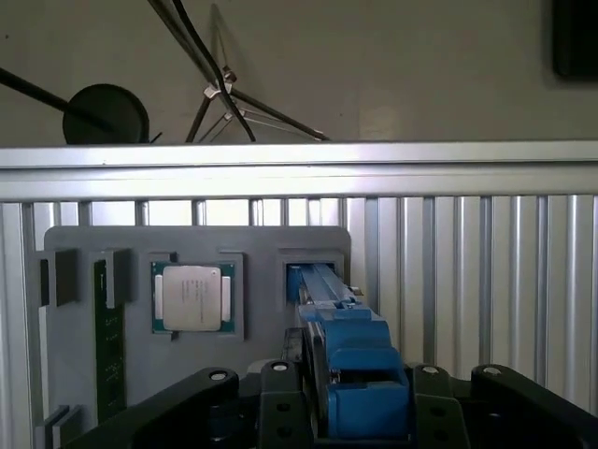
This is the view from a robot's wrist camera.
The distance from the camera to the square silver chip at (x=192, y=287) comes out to 9 inches.
